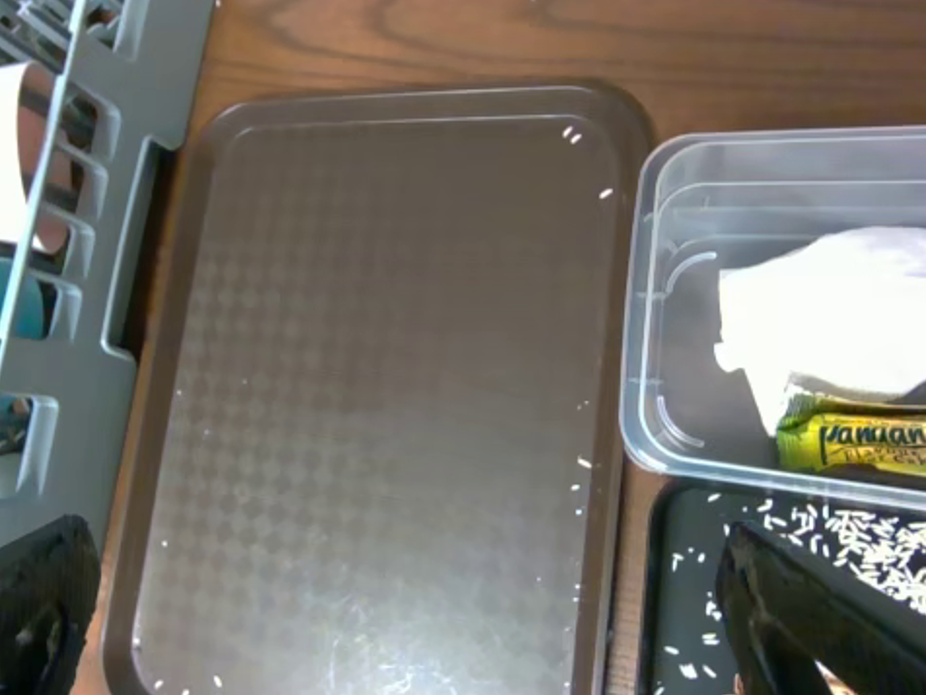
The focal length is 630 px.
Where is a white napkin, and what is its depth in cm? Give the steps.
Pixel: (886, 308)
Edges: (853, 231), (895, 395)
Size in the image = sqrt((895 - 853)^2 + (395 - 231)^2) = 169 px
True size ≈ 7.4 cm
Depth = focal length * true size / size in the image = 630 * 7.4 / 169 = 27.6 cm
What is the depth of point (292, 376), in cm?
39.5
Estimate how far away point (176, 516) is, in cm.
40.5
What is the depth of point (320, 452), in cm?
38.1
